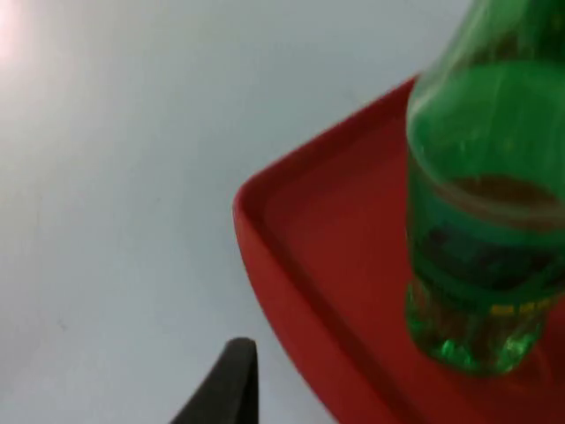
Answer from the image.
Along the viewing direction, how far away is the spot at pixel 345,150 (centimetres)?
36.0 centimetres

Along the viewing direction, how far away is the spot at pixel 438,407 (centimetres)?
26.2 centimetres

Along the viewing direction, how far away is the spot at pixel 91,33 (centimetres)?
49.9 centimetres

Along the viewing direction, how far away is the spot at pixel 116,275 (centimetres)?
34.1 centimetres

Along the viewing direction, how far away is the spot at pixel 270,152 (centimetres)?
38.0 centimetres

Along the viewing direction, how far away is the spot at pixel 346,201 (centimetres)?
33.9 centimetres

Kindly provide the distance between the spot at pixel 116,275 and the spot at pixel 345,150. I need it in centimetres.
16.9 centimetres

